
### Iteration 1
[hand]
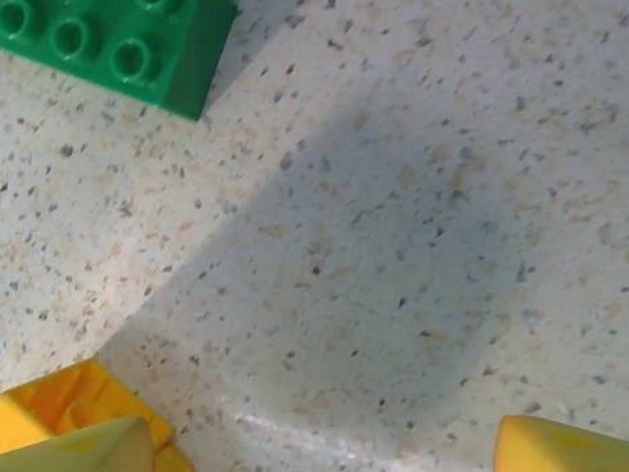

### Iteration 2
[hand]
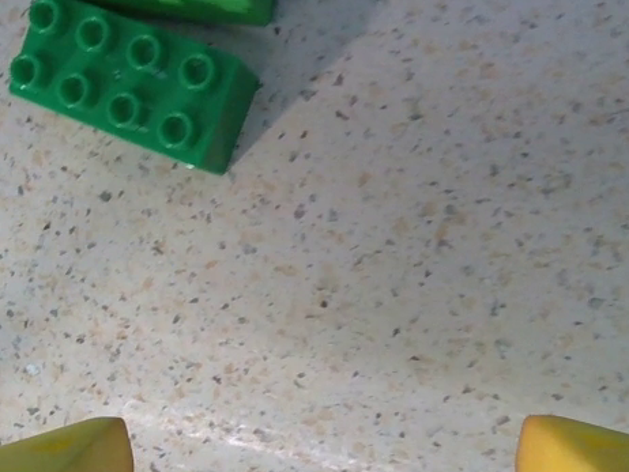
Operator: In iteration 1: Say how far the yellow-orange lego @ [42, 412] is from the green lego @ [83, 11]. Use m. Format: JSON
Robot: {"result_m": 0.091}
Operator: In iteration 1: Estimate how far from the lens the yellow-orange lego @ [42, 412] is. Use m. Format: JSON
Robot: {"result_m": 0.119}
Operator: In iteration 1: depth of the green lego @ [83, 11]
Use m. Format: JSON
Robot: {"result_m": 0.121}
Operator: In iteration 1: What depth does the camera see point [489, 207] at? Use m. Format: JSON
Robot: {"result_m": 0.121}
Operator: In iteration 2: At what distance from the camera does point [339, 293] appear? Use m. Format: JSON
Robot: {"result_m": 0.154}
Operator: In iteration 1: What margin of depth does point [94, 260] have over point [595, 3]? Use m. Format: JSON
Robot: {"result_m": 0.029}
